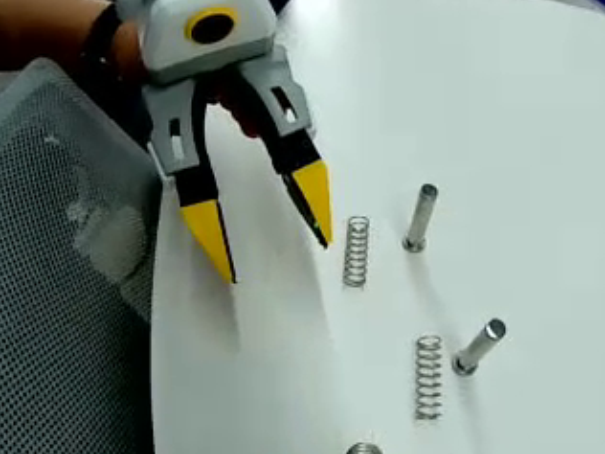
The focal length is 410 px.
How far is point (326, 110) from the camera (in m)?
0.370
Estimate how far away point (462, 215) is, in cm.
31.2
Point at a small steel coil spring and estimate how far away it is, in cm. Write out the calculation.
Location: (429, 361)
Endpoints: (429, 336), (429, 418)
Apparent span = 418 - 336 = 82 px
Physical span ≈ 5.2 cm
Depth = focal length * physical span / apparent span = 410 * 5.2 / 82 = 26.0 cm
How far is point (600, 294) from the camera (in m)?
0.285
